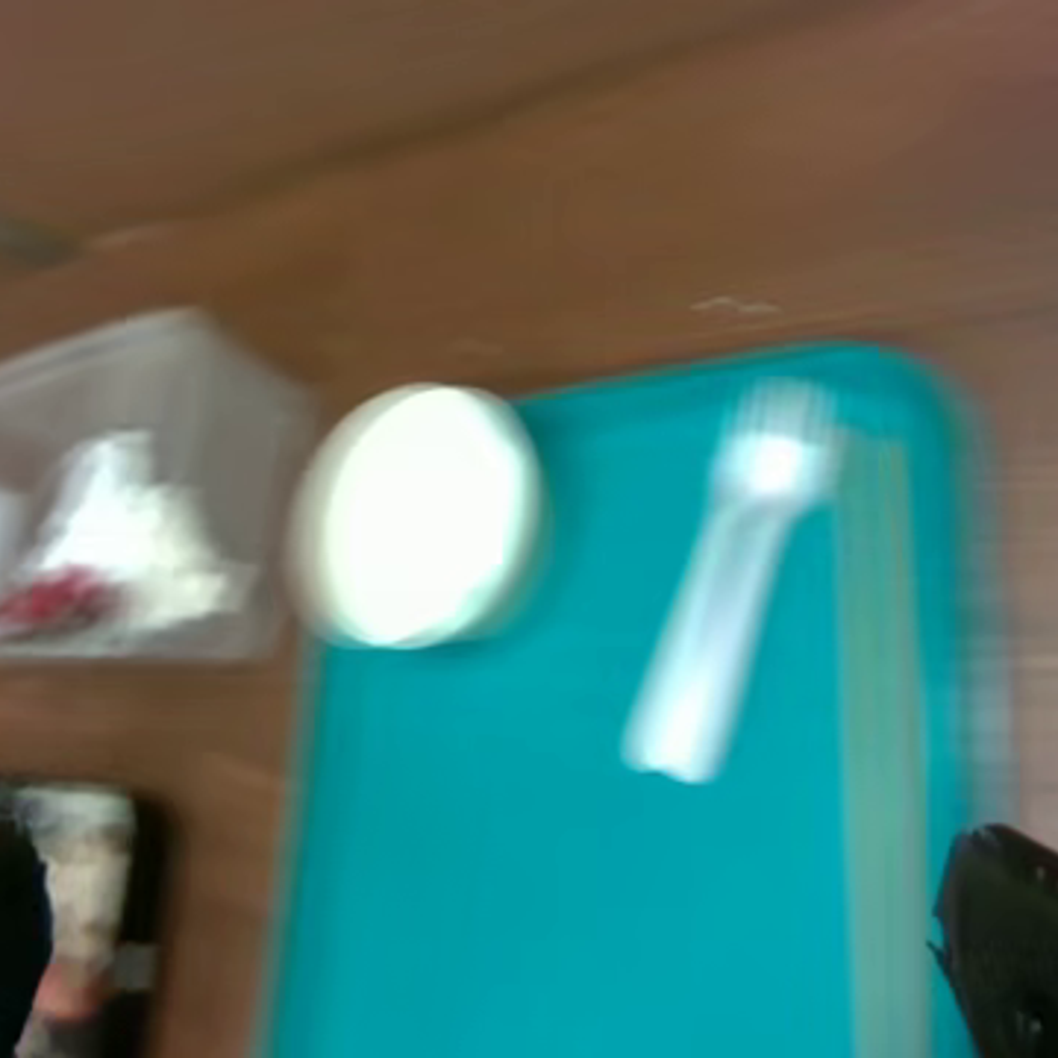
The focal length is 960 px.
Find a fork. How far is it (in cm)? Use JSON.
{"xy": [774, 465], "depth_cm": 37.9}
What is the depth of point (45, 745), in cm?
64.8
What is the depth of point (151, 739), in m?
0.577
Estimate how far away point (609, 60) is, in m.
0.479
